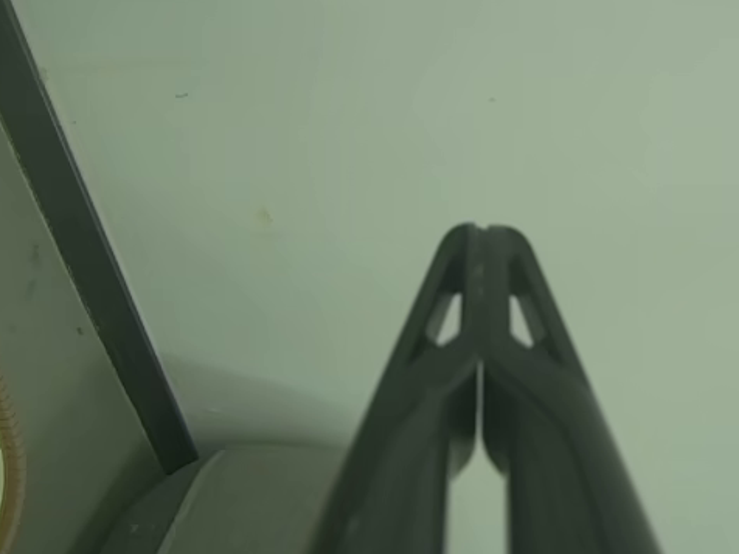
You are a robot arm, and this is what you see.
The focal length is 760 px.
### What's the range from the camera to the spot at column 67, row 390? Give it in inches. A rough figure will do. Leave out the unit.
31

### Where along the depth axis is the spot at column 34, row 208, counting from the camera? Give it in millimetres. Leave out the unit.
741

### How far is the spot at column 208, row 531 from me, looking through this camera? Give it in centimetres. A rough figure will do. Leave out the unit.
75

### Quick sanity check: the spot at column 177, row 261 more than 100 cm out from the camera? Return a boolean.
False

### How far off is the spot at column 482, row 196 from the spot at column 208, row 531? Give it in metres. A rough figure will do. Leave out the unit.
0.41

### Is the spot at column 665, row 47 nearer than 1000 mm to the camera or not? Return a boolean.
True

